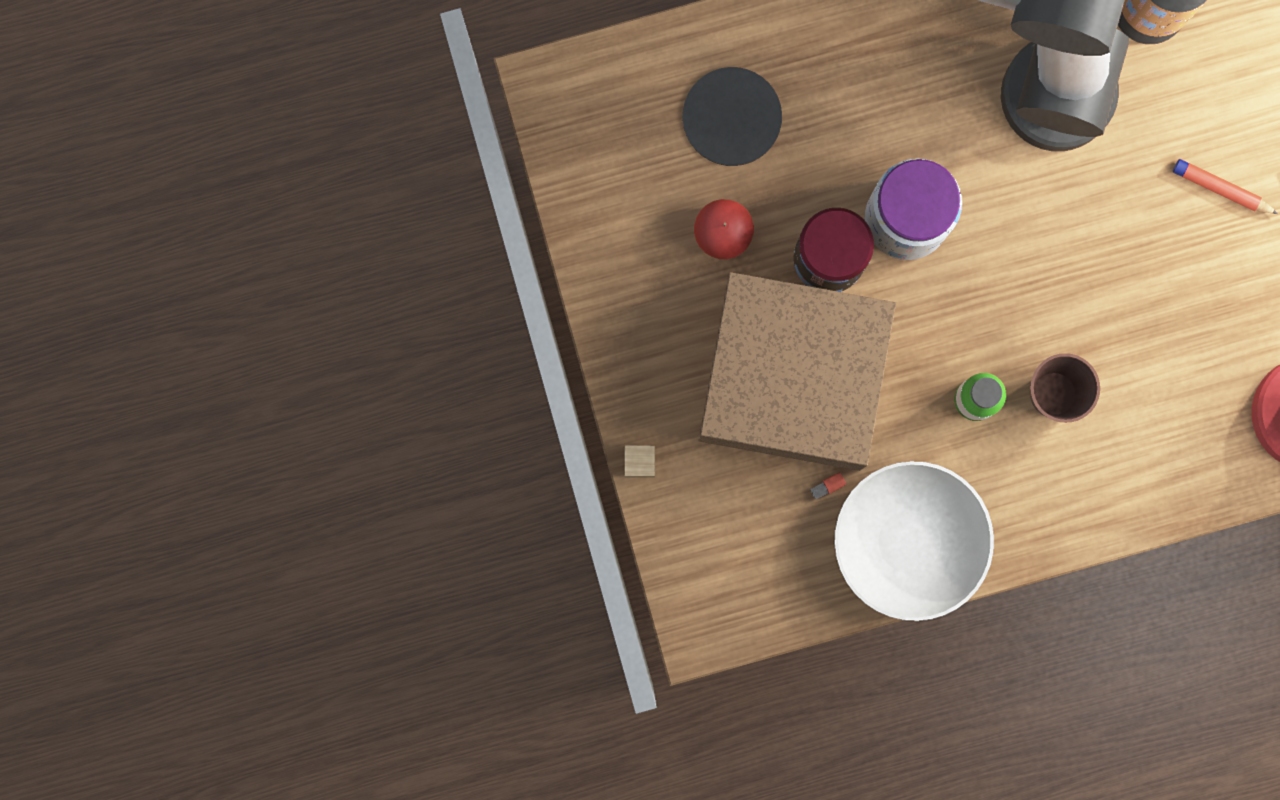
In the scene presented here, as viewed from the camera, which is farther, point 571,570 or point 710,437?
point 571,570

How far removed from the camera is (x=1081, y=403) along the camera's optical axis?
273.3 cm

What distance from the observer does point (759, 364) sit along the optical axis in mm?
2673

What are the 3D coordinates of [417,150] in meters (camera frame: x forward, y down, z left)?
(3.411, -0.315, 0.281)

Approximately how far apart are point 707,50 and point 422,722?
39.53 inches

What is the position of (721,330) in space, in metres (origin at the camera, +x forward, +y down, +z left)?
(2.675, -0.069, -0.081)

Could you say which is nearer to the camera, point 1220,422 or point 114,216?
point 1220,422

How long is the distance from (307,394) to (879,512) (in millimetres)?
923

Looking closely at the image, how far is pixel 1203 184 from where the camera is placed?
2773mm

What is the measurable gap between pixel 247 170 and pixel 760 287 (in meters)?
0.971

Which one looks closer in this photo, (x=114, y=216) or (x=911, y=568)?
(x=911, y=568)

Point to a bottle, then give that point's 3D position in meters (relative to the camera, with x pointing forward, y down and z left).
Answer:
[980,397], at (2.678, -0.002, -0.337)

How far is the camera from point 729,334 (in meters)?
2.675

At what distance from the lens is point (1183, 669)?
3360 mm

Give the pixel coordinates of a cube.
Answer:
(639, 461)

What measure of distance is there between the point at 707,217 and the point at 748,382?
182 mm

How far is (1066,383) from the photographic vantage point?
9.073 ft

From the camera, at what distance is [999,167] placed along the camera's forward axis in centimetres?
278.7

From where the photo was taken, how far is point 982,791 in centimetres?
334.8
